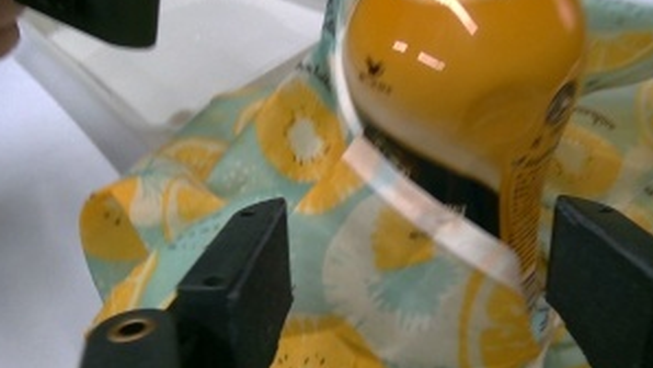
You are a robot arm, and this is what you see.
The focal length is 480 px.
Depth of the bottle seen at column 463, row 55 from the viewer?

95 mm

Estimate the camera's range to the cloth seen at column 397, row 263.

126 mm

How far would I have to move to get from the spot at pixel column 25, row 121 to the cloth seen at column 397, row 263 in a straight line?

366 mm

how far is the bottle seen at column 463, row 55 from the spot at pixel column 570, row 259 in real life

45 mm

